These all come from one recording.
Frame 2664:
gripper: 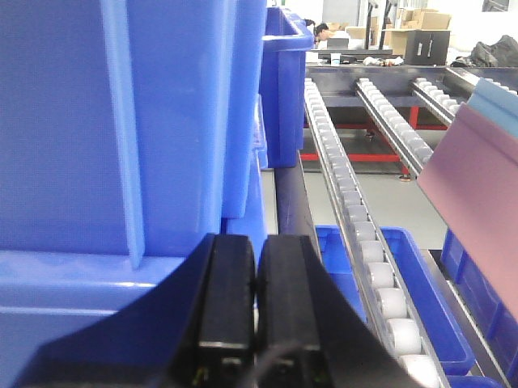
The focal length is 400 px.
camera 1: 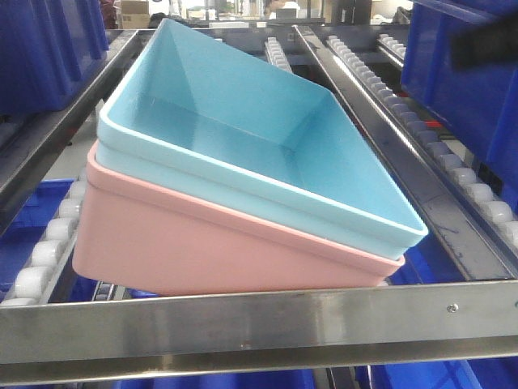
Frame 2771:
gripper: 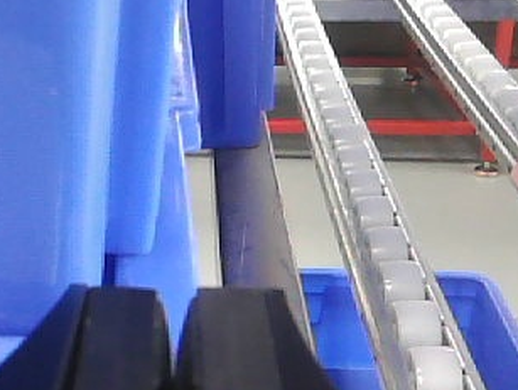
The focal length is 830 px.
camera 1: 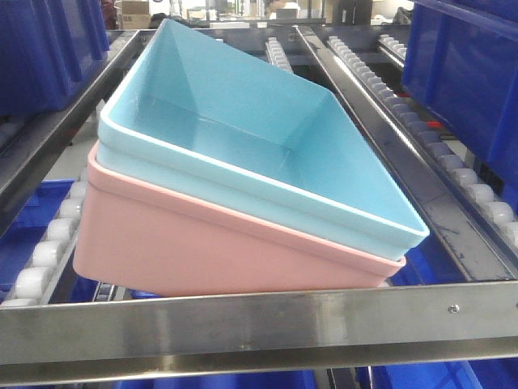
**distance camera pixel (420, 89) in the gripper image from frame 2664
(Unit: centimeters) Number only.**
105.4

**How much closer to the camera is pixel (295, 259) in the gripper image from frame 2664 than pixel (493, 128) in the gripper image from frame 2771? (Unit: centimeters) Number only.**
54.6

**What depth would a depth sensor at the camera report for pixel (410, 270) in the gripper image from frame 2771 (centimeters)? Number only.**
49.1

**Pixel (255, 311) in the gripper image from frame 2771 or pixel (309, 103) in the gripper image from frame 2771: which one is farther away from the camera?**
pixel (309, 103) in the gripper image from frame 2771

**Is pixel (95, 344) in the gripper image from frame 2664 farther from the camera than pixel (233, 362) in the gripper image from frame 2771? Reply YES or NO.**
NO

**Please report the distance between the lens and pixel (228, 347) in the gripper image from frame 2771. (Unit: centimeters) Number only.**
10.2

